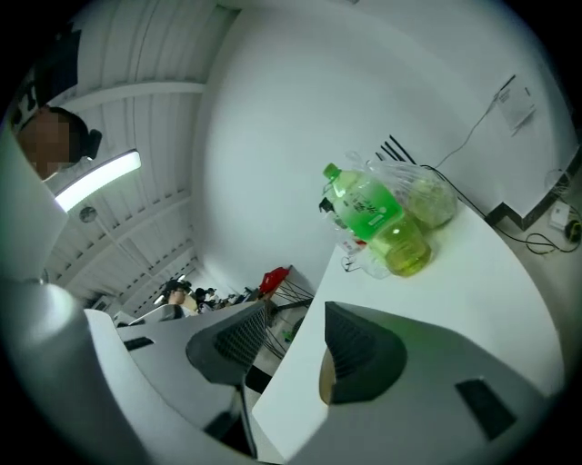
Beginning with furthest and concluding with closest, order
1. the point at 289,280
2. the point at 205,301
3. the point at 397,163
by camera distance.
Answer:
the point at 205,301, the point at 289,280, the point at 397,163

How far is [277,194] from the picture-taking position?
1.22 meters

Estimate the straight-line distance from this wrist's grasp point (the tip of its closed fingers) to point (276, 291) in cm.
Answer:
234.4

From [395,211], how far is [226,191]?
1.71 m

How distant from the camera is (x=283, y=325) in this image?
219.1 centimetres

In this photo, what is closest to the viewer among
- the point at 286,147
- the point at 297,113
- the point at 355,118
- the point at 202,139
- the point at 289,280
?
the point at 355,118

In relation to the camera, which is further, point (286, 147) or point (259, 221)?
point (259, 221)

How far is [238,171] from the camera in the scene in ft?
4.16

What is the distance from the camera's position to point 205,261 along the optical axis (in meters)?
3.50

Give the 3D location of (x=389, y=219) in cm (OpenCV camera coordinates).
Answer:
(17.1, -2.9, 21.8)

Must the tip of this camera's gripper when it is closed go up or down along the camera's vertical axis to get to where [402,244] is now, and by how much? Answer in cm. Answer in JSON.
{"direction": "up", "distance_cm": 3.5}

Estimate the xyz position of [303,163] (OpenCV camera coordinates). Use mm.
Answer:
(64, -543, 956)

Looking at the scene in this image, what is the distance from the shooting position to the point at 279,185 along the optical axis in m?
1.16

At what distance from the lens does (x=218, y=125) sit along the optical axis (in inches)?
41.34

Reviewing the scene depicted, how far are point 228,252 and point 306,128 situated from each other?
2.33m

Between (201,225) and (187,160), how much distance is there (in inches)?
49.63

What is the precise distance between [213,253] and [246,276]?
1.02 metres

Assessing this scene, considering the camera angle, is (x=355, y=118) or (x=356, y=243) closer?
(x=356, y=243)

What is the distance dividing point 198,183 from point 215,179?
0.51 metres

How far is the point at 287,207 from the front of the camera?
1254 mm

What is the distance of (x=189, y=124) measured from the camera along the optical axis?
117.5cm

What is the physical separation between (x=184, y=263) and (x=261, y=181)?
4.34 meters

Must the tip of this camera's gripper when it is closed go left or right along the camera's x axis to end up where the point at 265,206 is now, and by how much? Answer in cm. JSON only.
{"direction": "left", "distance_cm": 29.7}

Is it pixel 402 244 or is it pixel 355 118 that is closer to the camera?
pixel 402 244

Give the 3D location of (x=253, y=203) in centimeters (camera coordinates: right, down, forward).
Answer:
(-44.7, -34.1, 142.9)

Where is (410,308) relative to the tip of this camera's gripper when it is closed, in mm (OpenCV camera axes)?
(234, 90, 95)

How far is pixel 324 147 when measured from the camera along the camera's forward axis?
82.7 centimetres
